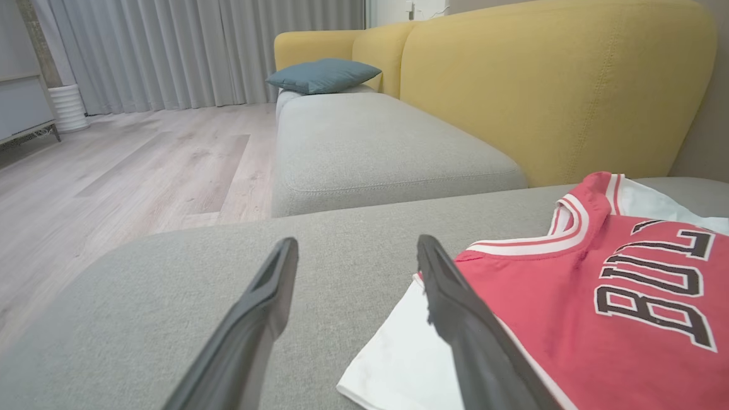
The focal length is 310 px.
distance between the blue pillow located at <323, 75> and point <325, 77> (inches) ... 1.1
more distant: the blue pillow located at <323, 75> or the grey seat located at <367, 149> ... blue pillow
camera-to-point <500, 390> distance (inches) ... 2.2
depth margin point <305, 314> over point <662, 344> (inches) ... 3.4
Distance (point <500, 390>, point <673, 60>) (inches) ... 31.9
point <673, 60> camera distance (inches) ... 22.4
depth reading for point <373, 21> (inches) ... 117.3
